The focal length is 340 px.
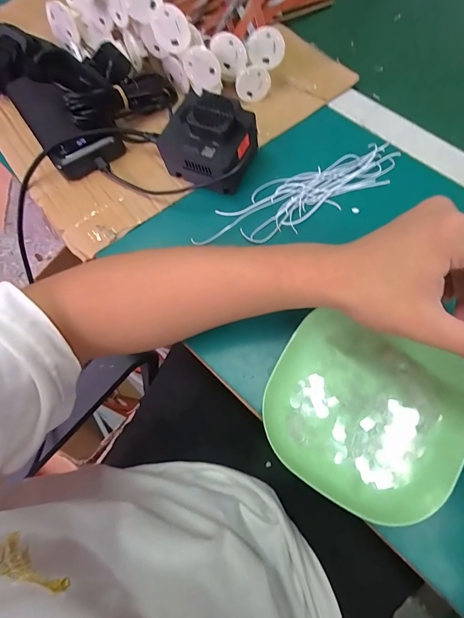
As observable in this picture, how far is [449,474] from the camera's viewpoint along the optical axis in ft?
0.713

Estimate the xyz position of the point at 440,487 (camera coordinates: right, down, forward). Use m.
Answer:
(0.142, 0.119, 0.217)

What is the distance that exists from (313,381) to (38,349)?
20.2cm

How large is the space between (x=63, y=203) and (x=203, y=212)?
0.150 meters

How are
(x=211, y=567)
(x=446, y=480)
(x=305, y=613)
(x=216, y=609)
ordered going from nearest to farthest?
(x=446, y=480)
(x=216, y=609)
(x=211, y=567)
(x=305, y=613)

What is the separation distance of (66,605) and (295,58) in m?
0.532

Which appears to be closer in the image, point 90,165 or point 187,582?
point 187,582

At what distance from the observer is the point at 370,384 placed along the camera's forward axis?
0.876 feet

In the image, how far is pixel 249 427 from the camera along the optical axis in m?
0.554

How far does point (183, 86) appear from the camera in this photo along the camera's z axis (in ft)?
1.311

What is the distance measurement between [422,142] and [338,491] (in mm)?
370

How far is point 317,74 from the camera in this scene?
0.381 meters

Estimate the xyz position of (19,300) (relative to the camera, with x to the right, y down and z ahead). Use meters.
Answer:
(-0.141, -0.007, 0.246)

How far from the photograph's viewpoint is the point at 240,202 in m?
0.342

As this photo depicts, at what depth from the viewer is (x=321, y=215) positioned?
0.328m

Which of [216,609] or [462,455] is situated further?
[216,609]

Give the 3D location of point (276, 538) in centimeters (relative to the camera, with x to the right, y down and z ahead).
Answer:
(5.5, 26.6, 40.0)

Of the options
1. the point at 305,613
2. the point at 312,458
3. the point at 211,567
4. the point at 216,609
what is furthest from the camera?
the point at 305,613

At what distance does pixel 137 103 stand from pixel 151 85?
0.078 ft

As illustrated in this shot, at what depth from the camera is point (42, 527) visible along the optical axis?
0.832 ft

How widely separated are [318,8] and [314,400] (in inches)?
20.93

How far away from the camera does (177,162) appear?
0.351m
